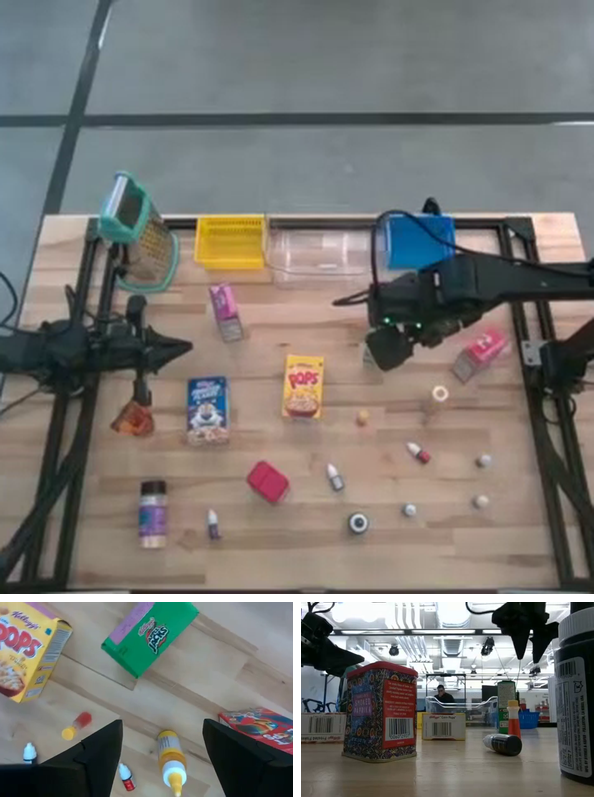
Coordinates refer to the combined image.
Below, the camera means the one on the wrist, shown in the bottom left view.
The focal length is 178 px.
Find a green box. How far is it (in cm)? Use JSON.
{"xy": [148, 635], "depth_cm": 13.7}
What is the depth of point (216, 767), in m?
0.092
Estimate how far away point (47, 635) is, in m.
0.217
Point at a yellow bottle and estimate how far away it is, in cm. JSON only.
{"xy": [171, 761], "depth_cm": 20.8}
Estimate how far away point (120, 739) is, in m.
0.099
